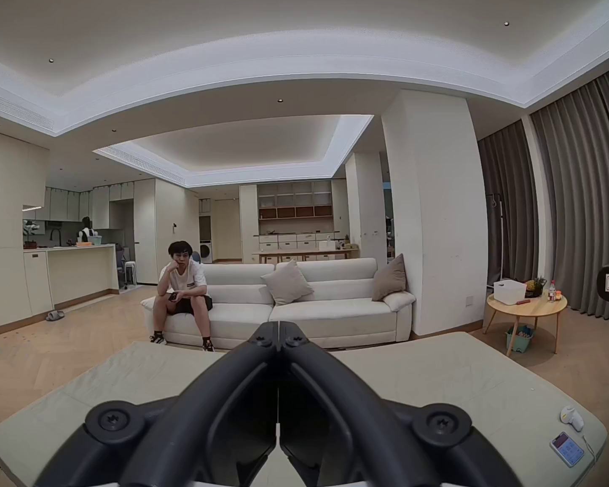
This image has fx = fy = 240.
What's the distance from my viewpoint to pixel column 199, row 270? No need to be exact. 220 centimetres.
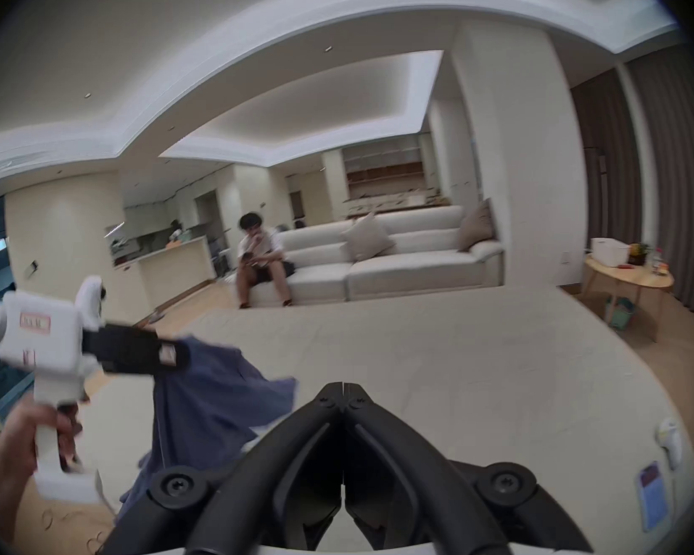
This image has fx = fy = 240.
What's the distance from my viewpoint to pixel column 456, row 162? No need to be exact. 317 centimetres.
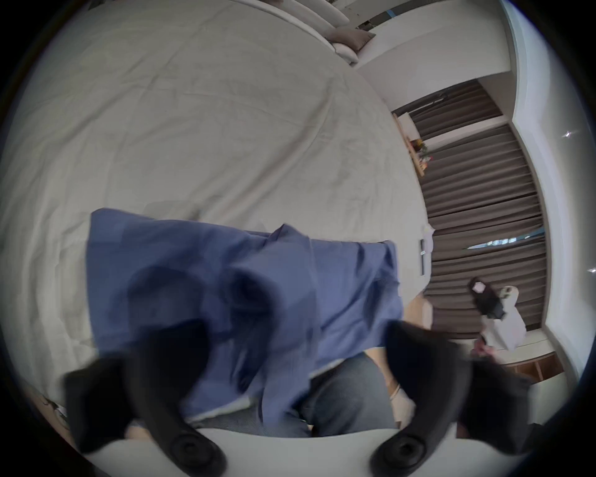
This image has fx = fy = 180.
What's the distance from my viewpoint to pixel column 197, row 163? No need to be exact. 13 centimetres.
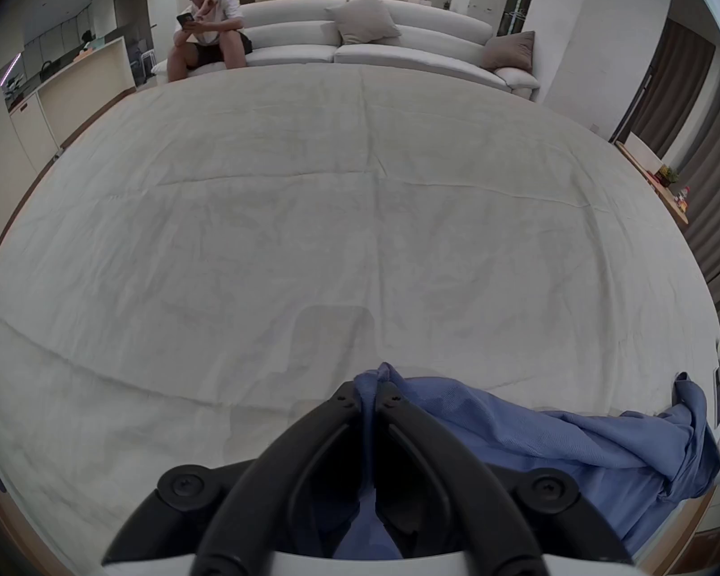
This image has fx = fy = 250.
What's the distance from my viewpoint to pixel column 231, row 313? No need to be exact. 17 centimetres.
